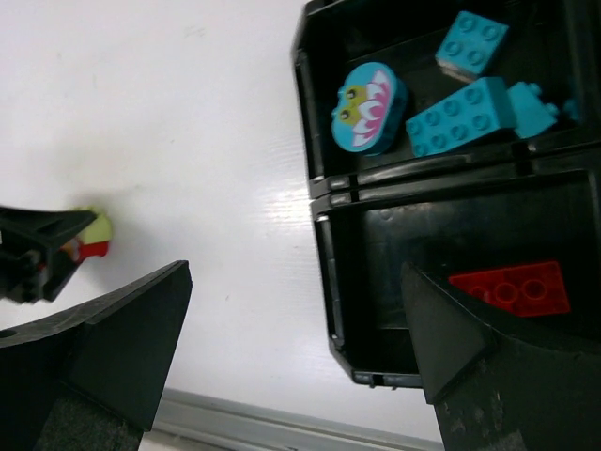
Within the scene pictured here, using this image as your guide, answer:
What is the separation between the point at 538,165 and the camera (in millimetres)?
174

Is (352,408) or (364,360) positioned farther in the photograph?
(352,408)

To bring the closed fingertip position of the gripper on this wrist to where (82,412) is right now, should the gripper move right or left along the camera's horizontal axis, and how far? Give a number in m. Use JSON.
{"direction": "left", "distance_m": 0.044}

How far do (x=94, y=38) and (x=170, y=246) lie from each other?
0.28m

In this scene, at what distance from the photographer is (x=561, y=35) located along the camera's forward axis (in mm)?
179

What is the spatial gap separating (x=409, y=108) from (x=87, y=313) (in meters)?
0.25

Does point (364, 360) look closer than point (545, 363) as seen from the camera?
No

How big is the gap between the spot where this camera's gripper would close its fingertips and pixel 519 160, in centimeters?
12.3

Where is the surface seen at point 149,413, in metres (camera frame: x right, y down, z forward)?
(-0.049, 0.059, 0.112)

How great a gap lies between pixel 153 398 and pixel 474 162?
0.18 meters

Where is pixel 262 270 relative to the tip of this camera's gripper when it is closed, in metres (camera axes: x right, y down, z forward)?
(-0.038, 0.026, 0.203)

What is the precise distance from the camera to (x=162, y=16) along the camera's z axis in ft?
1.31

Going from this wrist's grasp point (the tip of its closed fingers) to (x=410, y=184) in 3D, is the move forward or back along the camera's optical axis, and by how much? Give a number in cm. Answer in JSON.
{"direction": "forward", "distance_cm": 5.5}

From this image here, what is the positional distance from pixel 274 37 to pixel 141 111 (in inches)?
7.45

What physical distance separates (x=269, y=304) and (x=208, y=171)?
0.15 metres

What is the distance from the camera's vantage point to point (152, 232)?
0.42m

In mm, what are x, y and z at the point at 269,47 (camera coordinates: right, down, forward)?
(-36, -160, 335)

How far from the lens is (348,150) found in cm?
26.8

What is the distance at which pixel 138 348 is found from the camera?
10.5 cm

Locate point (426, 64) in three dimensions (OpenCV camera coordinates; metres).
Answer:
(0.086, -0.116, 0.268)

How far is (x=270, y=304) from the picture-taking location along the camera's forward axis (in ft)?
1.15

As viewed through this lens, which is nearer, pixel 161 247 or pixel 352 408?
pixel 352 408

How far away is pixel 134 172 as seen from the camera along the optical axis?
431 millimetres

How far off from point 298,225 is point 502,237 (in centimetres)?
16.4

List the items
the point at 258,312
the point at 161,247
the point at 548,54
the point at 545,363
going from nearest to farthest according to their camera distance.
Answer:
the point at 545,363 → the point at 548,54 → the point at 258,312 → the point at 161,247

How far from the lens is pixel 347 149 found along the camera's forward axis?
26.7 centimetres

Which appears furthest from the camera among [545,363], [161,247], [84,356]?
[161,247]
